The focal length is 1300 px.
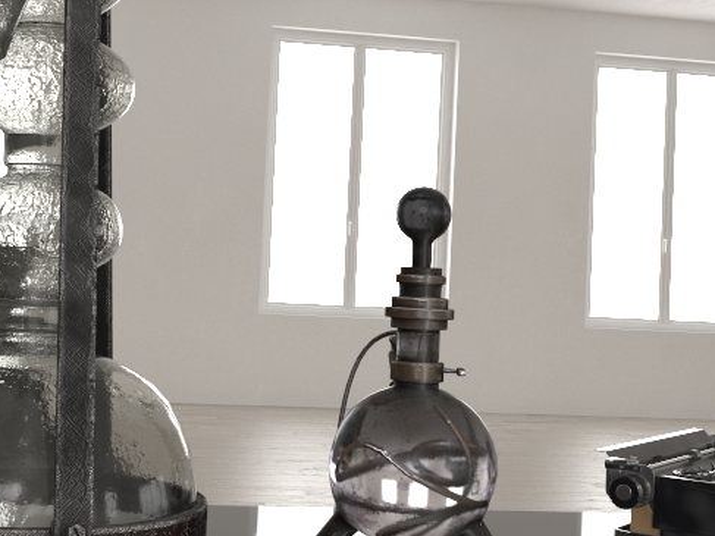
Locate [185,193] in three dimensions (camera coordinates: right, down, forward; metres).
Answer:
(-1.54, -0.67, 11.54)

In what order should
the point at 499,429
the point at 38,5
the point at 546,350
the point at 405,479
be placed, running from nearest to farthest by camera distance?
the point at 38,5
the point at 405,479
the point at 499,429
the point at 546,350

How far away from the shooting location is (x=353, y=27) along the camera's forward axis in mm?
11920

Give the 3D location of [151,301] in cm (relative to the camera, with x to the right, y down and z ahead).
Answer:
(-183, 30, 1147)

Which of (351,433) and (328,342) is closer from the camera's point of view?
(351,433)

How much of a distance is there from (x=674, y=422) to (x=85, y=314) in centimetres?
1205

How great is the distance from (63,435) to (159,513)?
83mm

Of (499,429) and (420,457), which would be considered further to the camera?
(499,429)

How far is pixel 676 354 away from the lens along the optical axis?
12680 millimetres

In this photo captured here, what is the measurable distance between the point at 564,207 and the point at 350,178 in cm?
206

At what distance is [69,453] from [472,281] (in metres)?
11.6

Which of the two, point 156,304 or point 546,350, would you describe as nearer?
point 156,304

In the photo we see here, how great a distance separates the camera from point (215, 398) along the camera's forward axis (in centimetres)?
1161

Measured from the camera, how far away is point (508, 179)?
12.3 m

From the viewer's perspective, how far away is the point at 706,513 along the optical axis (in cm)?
108

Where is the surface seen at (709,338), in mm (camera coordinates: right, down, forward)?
(3367, 669, 12766)

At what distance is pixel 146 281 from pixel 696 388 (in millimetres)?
5365

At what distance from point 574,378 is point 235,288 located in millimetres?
3338

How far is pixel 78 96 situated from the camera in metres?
0.71

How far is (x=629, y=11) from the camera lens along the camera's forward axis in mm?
12354

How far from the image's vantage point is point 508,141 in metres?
12.3

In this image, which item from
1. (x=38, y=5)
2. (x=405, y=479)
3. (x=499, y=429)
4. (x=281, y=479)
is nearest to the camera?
(x=38, y=5)

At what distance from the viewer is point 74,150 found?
0.71 m
